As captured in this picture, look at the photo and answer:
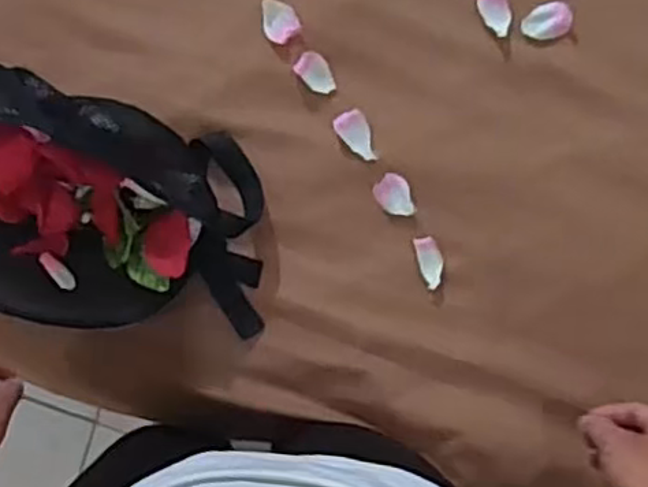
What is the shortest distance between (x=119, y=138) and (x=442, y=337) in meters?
0.332

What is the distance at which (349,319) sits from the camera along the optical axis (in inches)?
30.49

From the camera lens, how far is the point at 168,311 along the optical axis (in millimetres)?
754

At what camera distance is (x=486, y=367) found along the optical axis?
77.5 cm

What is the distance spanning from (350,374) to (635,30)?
0.368 meters

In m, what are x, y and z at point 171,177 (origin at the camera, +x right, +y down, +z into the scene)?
(-0.128, -0.055, 0.702)

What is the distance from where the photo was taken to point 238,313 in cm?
76.0

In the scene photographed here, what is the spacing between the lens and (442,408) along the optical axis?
778 mm

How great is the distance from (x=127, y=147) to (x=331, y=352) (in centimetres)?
25.9

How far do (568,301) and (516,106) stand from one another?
17.3 cm

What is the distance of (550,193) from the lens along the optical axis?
767 mm

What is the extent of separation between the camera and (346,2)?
29.70 inches

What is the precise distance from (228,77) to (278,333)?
23.3 cm

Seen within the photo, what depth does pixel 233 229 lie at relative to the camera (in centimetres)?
74.8

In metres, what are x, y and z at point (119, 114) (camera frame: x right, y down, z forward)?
(-0.173, -0.110, 0.706)

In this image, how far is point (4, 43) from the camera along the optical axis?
0.726 m

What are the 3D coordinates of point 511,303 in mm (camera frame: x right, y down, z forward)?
(161, 52, 773)

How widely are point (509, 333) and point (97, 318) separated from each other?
0.358 m
